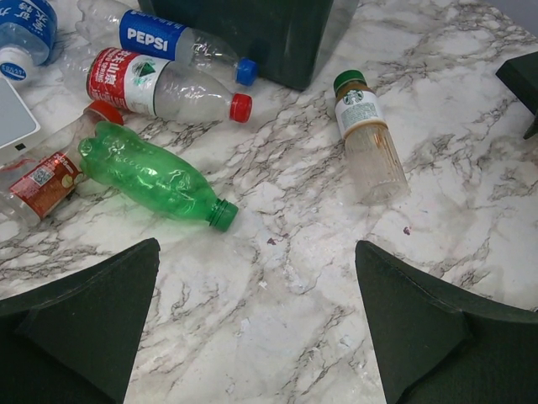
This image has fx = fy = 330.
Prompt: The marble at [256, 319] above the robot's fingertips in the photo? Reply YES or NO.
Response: NO.

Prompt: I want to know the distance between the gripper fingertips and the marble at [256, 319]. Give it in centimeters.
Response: Looks like 18.4 cm.

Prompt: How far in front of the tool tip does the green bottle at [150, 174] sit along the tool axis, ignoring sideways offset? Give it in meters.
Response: Approximately 0.139 m.

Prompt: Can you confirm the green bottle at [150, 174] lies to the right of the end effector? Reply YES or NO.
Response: NO

